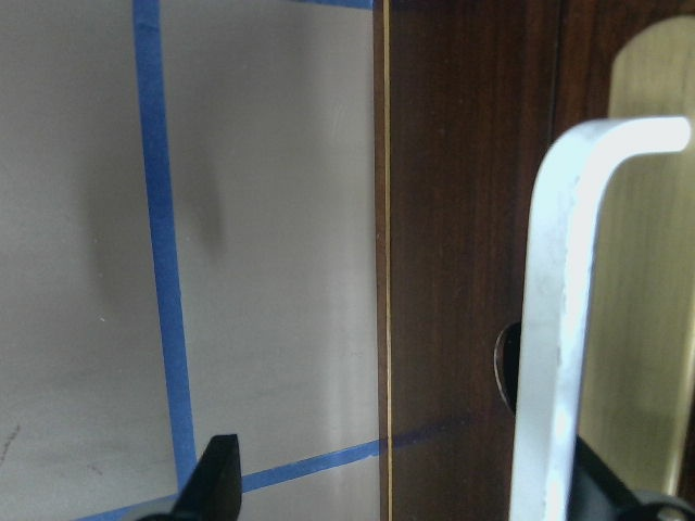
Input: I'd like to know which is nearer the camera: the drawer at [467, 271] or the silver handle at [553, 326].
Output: the silver handle
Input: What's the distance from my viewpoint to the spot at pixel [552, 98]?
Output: 148 millimetres
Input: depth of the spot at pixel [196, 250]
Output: 228 millimetres
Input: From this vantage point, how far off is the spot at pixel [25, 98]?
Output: 190 millimetres
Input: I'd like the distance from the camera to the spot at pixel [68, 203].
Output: 203 millimetres
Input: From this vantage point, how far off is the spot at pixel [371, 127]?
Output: 251 millimetres
